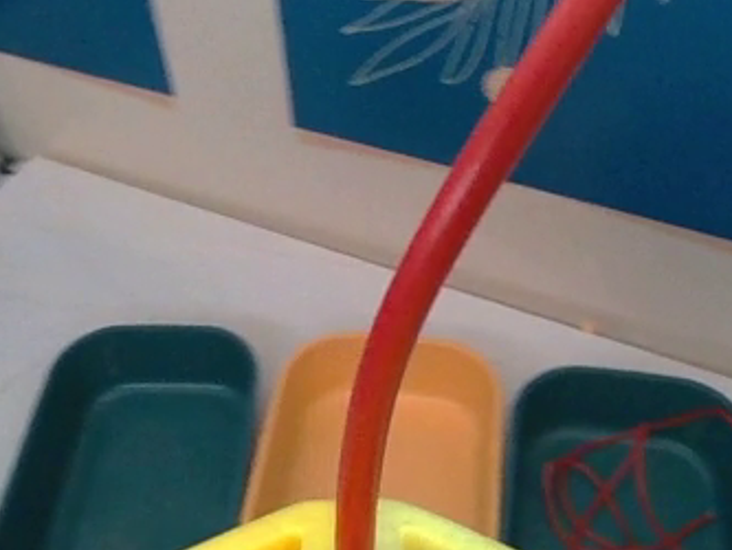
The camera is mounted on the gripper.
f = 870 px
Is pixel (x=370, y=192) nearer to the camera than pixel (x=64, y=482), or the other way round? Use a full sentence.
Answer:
Comparing how far pixel (x=64, y=482) and pixel (x=370, y=192) are from the camera, the nearer is pixel (x=64, y=482).
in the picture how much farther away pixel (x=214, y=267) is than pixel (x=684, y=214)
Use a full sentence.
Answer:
Measured from the camera, pixel (x=214, y=267) sits behind pixel (x=684, y=214) by 183 mm.
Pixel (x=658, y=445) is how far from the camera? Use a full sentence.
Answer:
The distance from the camera to pixel (x=658, y=445) comes out to 655 mm.
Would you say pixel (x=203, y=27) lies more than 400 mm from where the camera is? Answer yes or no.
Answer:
Yes.
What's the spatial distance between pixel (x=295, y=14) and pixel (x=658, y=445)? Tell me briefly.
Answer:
Pixel (x=295, y=14) and pixel (x=658, y=445) sit about 426 mm from each other.
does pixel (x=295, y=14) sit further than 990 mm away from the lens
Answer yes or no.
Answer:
No.
